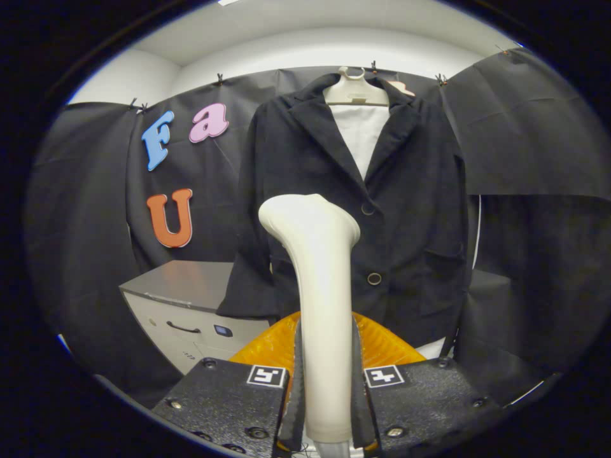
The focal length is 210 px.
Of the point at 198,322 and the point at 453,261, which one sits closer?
the point at 453,261

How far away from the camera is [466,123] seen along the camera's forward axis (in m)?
0.552

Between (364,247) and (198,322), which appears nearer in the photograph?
(364,247)

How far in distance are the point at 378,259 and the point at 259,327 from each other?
0.258 meters

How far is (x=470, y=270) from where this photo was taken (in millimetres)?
716

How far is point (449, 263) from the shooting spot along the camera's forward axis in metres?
0.280

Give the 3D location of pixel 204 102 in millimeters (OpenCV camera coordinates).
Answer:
(-519, -695, 708)

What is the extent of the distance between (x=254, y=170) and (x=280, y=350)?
1.097 ft

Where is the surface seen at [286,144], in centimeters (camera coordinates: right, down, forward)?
(-3.6, -16.1, 31.5)

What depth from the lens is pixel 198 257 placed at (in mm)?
829

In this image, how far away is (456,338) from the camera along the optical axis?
72.4cm

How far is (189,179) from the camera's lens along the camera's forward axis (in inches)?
30.39

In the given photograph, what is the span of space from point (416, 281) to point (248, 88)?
1043 mm

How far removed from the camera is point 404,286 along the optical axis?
0.289 meters

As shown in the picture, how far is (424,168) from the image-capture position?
11.46 inches

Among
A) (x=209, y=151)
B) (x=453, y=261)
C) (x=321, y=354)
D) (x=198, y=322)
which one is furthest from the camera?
(x=209, y=151)

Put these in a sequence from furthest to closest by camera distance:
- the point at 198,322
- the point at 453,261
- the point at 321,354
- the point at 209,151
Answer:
the point at 209,151 > the point at 198,322 > the point at 453,261 > the point at 321,354

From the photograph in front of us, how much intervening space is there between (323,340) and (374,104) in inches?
16.54

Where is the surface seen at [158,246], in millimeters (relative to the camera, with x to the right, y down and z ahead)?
(-755, 96, 833)

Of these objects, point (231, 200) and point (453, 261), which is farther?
point (231, 200)

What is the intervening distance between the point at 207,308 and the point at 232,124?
79.4 centimetres

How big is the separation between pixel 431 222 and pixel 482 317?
32.51 inches

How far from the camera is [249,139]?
1.178 ft
